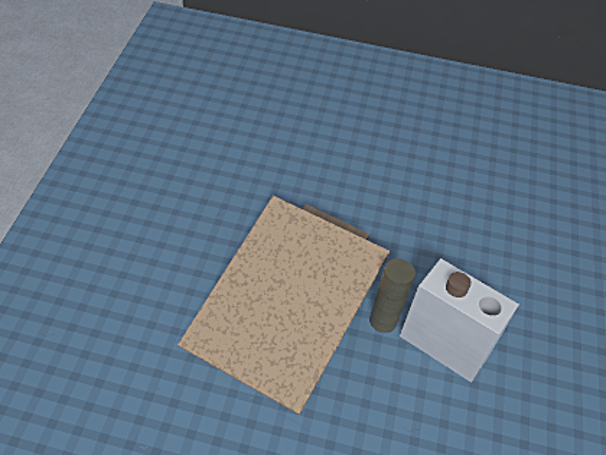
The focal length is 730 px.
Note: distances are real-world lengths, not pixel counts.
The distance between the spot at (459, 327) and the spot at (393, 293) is 2in.
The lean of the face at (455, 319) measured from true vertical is 0°.
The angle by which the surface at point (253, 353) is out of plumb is 74°.
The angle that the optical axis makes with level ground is 50°.
